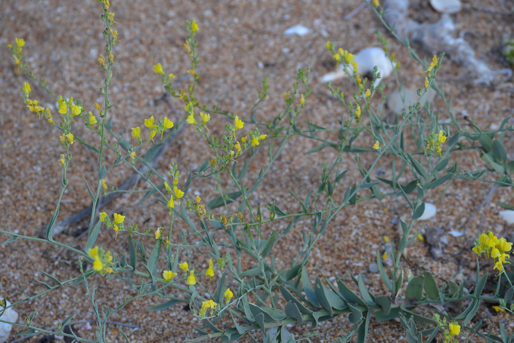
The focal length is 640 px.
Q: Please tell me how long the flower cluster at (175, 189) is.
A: 4.7 cm
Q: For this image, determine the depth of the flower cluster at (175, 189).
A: 56.3 cm
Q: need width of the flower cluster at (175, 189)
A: 1.8 cm
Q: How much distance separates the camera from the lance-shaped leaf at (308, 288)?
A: 63.5 cm
